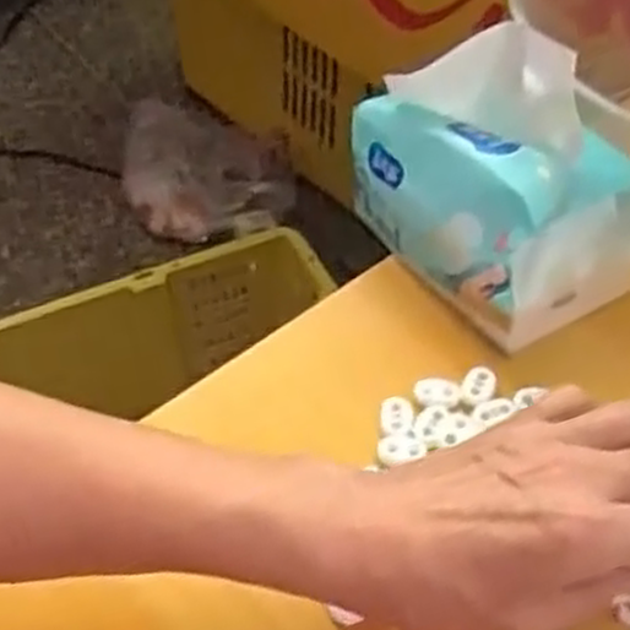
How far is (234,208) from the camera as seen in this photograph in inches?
48.09

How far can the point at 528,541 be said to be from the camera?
0.328 m

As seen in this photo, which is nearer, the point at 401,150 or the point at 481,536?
the point at 481,536

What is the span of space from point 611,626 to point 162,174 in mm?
984

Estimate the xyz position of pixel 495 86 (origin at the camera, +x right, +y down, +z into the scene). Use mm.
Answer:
(90, -113, 480)

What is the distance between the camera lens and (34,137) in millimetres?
1391

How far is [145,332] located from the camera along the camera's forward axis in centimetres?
91.0

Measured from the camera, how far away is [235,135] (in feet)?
4.235

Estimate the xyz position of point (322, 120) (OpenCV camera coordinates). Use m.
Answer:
(0.011, -0.246, 1.232)

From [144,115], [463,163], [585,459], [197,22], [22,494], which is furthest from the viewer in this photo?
[197,22]

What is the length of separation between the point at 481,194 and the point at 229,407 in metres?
0.157

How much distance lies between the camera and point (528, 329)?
1.535 feet

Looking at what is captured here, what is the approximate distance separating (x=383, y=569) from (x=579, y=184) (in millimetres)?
212

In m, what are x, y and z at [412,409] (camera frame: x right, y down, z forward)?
(0.046, 0.044, 0.447)

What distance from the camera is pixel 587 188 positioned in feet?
1.462

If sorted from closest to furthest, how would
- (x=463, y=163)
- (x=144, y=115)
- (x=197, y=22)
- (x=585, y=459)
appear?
(x=585, y=459) → (x=463, y=163) → (x=144, y=115) → (x=197, y=22)

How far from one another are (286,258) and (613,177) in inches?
19.74

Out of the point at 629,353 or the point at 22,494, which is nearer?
the point at 22,494

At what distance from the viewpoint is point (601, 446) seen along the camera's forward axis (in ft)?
1.184

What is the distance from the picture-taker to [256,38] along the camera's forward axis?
63.48 inches

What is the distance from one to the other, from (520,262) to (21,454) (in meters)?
0.240

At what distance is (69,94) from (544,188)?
1126 millimetres

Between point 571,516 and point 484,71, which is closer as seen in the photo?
point 571,516
